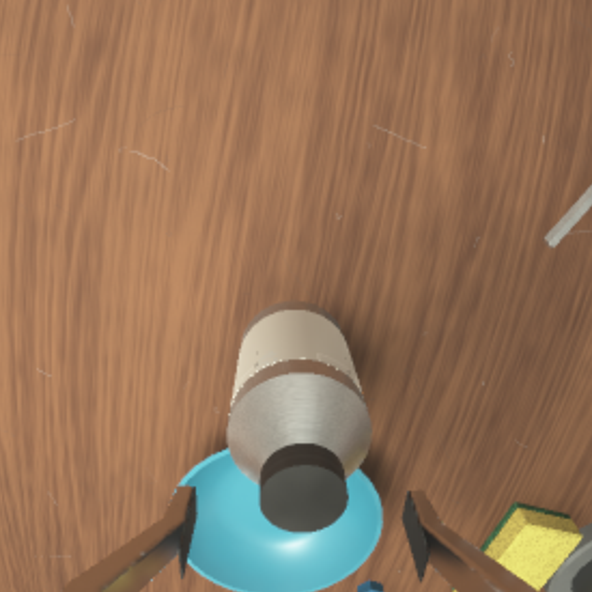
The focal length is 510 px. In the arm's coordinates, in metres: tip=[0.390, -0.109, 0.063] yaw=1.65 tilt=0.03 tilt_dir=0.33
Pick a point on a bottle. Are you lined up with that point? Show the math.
Bottle: at (298, 416)
Going straight down, the gripper lands at: (300, 487)
Offset right in the picture ≈ -0.001 m
Offset up in the picture ≈ 0.013 m
Picture right, in the arm's axes = (cos(yaw), sin(yaw)) = (cos(1.65), sin(1.65)) = (-0.079, 0.997)
Picture up, in the arm's axes = (-sin(yaw), cos(yaw)) = (-0.997, -0.079)
Move = offset right × picture right + offset up × picture up = -0.001 × (-0.079, 0.997) + 0.013 × (-0.997, -0.079) = (-0.013, -0.002) m
Goal = tip + move = (0.390, -0.109) + (-0.013, -0.002) = (0.377, -0.111) m
Distance to move = √((-0.013)² + (-0.002)²) = 0.013 m
Lined up (within 0.02 m)? 0.013 < 0.02, so yes
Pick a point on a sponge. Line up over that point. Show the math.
Sponge: at (528, 545)
Going straight down, the gripper lands at: (300, 487)
Offset right in the picture ≈ 0.173 m
Offset up in the picture ≈ -0.137 m
Picture right, in the arm's axes = (cos(yaw), sin(yaw)) = (cos(1.65), sin(1.65)) = (-0.079, 0.997)
Picture up, in the arm's axes = (-sin(yaw), cos(yaw)) = (-0.997, -0.079)
Move = offset right × picture right + offset up × picture up = 0.173 × (-0.079, 0.997) + (-0.137) × (-0.997, -0.079) = (0.123, 0.183) m
Goal = tip + move = (0.390, -0.109) + (0.123, 0.183) = (0.513, 0.074) m
Distance to move = √(0.123² + 0.183²) = 0.220 m
Lined up before the move (within 0.02 m)? 0.220 ≥ 0.02, so no
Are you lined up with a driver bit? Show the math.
Driver bit: at (588, 196)
Going straight down, the gripper lands at: (300, 487)
Offset right in the picture ≈ 0.164 m
Offset up in the picture ≈ 0.092 m
Picture right, in the arm's axes = (cos(yaw), sin(yaw)) = (cos(1.65), sin(1.65)) = (-0.079, 0.997)
Picture up, in the arm's axes = (-sin(yaw), cos(yaw)) = (-0.997, -0.079)
Move = offset right × picture right + offset up × picture up = 0.164 × (-0.079, 0.997) + 0.092 × (-0.997, -0.079) = (-0.105, 0.156) m
Goal = tip + move = (0.390, -0.109) + (-0.105, 0.156) = (0.285, 0.047) m
Distance to move = √((-0.105)² + 0.156²) = 0.188 m
Lined up (within 0.02 m)? 0.188 ≥ 0.02, so no
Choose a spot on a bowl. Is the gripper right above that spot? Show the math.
Bowl: at (265, 550)
Going straight down, the gripper lands at: (300, 487)
Offset right in the picture ≈ -0.010 m
Offset up in the picture ≈ -0.150 m
Picture right, in the arm's axes = (cos(yaw), sin(yaw)) = (cos(1.65), sin(1.65)) = (-0.079, 0.997)
Picture up, in the arm's axes = (-sin(yaw), cos(yaw)) = (-0.997, -0.079)
Move = offset right × picture right + offset up × picture up = -0.010 × (-0.079, 0.997) + (-0.150) × (-0.997, -0.079) = (0.150, 0.002) m
Goal = tip + move = (0.390, -0.109) + (0.150, 0.002) = (0.540, -0.107) m
Distance to move = √(0.150² + 0.002²) = 0.150 m
Lined up (within 0.02 m)? 0.150 ≥ 0.02, so no
